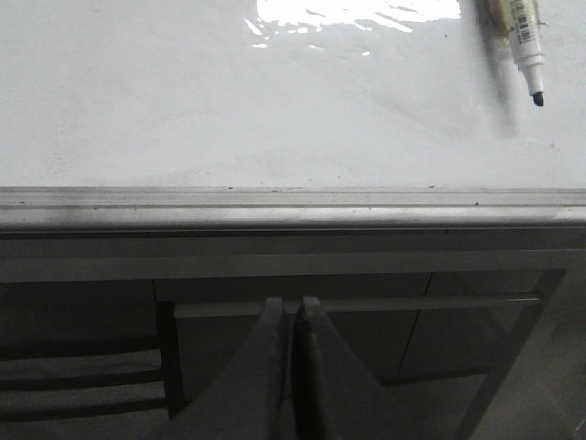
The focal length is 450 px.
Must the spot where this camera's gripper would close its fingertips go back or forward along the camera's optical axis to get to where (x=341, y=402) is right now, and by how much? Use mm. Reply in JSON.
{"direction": "back", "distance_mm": 47}

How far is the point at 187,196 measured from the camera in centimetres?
22.1

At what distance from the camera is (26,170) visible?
213 millimetres

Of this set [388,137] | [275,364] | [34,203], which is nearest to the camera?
[275,364]

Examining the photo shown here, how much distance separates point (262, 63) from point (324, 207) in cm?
8.1

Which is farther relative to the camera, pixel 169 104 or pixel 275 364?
pixel 169 104

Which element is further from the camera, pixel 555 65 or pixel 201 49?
pixel 555 65

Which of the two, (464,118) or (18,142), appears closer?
(18,142)

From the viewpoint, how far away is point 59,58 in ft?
0.720

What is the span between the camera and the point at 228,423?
0.206 feet

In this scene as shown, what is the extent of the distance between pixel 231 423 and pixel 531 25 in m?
0.265

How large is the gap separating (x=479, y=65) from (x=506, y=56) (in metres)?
0.017

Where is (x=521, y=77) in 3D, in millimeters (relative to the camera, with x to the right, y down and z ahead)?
(126, -69, 252)

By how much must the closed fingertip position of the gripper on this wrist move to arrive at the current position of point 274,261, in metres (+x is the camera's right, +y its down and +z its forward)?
(-0.010, -0.002, 0.121)

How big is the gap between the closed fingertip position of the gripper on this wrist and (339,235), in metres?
0.119

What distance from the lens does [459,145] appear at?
0.243 metres

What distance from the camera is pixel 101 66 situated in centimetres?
22.2

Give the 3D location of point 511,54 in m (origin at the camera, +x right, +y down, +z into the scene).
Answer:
(0.120, -0.081, 0.252)

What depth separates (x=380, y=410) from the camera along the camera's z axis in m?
0.068

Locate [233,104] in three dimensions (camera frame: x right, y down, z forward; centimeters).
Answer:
(-3.0, -4.9, 22.9)

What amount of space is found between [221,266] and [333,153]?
0.083m

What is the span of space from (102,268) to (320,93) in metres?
0.142

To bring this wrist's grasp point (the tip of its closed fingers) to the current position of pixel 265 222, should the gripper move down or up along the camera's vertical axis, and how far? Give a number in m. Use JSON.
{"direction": "up", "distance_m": 0.023}

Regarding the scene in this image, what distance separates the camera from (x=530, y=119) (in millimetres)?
250

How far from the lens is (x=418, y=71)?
24.4cm

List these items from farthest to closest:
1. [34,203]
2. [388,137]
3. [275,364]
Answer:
[388,137]
[34,203]
[275,364]

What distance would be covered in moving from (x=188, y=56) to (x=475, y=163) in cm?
16.0
